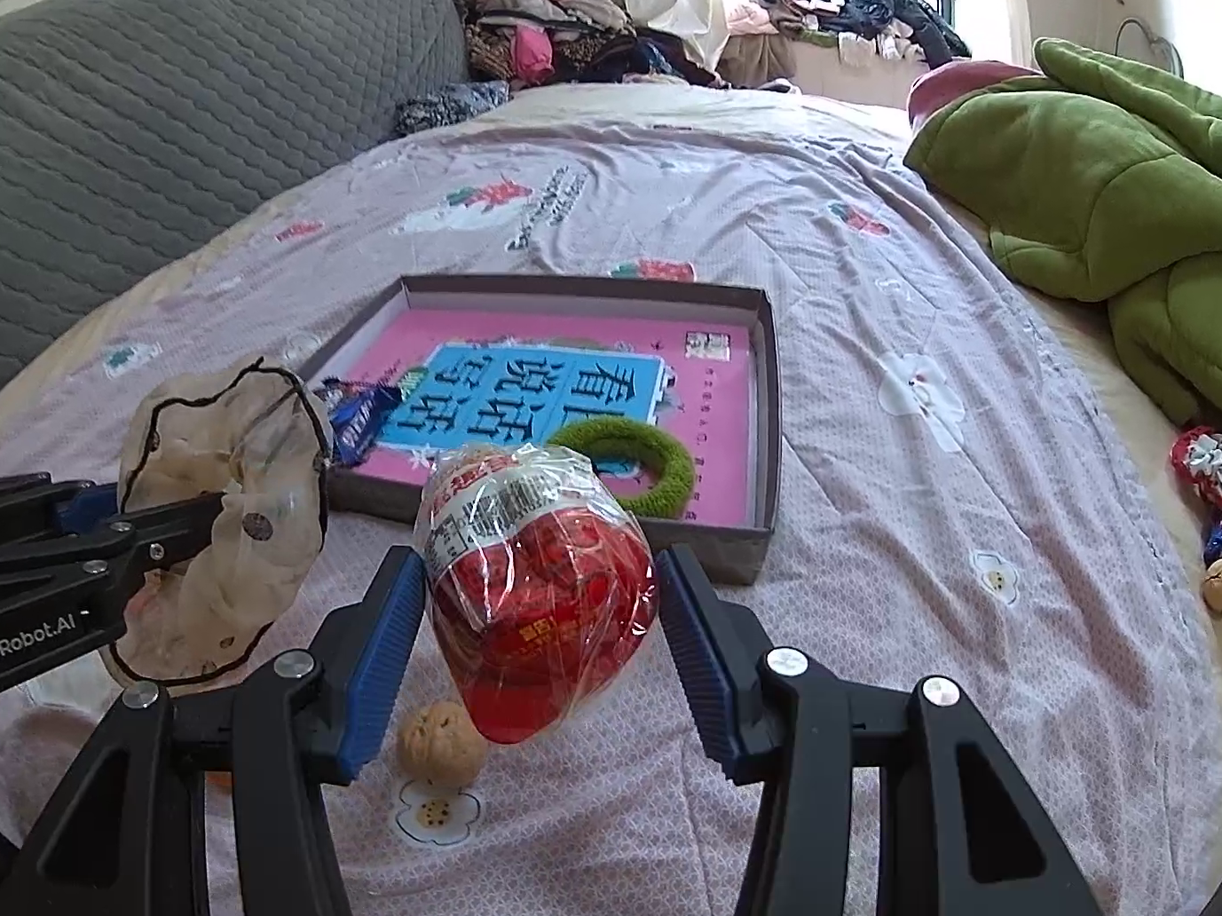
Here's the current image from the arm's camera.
Width of the red wrapped egg at (540, 578) please. 5.0 centimeters.
Give the depth of the red wrapped egg at (540, 578) relative to the camera. 10.6 centimeters.
